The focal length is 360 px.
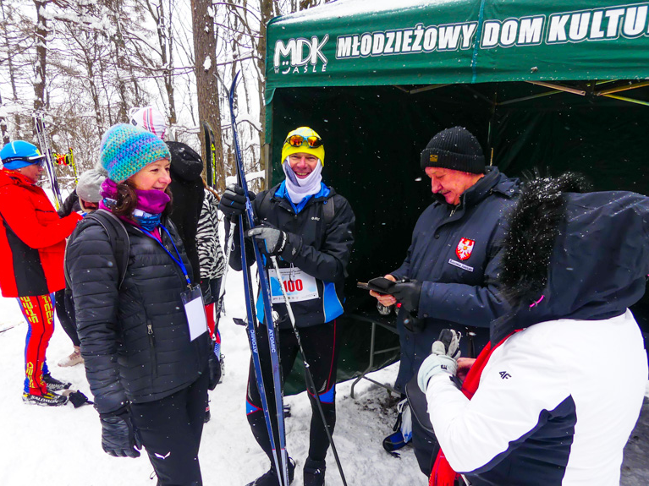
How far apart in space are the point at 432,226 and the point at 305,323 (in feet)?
3.02

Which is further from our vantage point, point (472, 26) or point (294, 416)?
point (294, 416)

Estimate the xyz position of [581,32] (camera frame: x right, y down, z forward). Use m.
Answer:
(1.11, -0.91, 1.61)

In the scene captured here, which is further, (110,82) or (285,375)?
(110,82)

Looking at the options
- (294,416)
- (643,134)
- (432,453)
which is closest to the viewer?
(432,453)

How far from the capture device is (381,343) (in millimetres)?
3627

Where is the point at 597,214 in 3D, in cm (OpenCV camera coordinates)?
(63, -7, 85)

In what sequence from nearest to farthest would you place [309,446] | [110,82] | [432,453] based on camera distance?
1. [432,453]
2. [309,446]
3. [110,82]

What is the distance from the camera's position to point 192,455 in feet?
5.39

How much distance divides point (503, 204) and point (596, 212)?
940 millimetres

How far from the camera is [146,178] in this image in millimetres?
1518

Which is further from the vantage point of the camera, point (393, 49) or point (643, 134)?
point (643, 134)

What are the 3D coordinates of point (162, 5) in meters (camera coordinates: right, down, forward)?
(-5.77, -8.43, 12.77)

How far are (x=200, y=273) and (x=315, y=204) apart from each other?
114 centimetres

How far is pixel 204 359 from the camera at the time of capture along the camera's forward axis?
1722 millimetres

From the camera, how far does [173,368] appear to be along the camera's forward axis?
1.53 metres

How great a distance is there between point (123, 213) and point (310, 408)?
2.30 m

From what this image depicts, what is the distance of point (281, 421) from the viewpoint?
6.43 feet

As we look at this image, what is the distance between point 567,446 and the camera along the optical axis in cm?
91

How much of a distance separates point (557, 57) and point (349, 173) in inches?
71.1

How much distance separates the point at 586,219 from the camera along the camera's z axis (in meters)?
0.86

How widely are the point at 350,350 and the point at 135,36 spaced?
38.8 feet

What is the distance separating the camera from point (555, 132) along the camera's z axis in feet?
12.7
